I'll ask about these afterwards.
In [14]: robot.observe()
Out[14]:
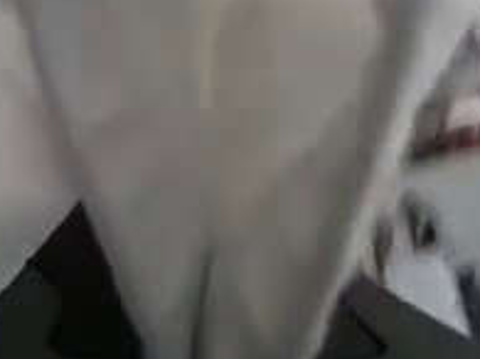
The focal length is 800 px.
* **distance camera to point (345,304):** 73 mm
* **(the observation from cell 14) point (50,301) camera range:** 68 mm
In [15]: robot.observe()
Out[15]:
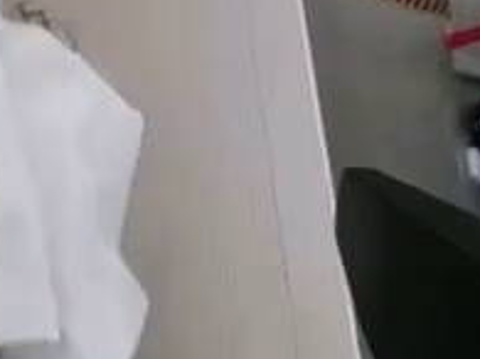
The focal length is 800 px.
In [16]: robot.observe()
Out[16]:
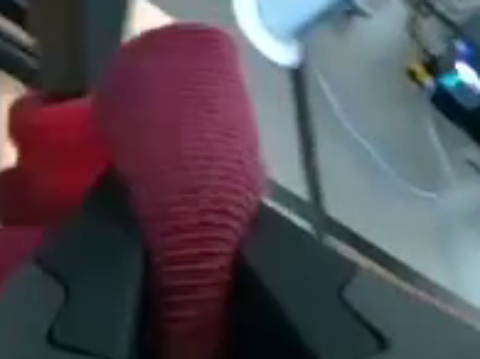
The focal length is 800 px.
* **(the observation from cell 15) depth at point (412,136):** 2591 mm
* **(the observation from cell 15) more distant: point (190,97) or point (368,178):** point (190,97)
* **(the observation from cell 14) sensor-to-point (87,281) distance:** 72 mm
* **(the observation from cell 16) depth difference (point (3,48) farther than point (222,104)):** 438 mm
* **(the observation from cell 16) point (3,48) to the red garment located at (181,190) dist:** 480 mm
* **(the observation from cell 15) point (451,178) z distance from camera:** 2750 mm
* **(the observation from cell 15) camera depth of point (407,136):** 2575 mm
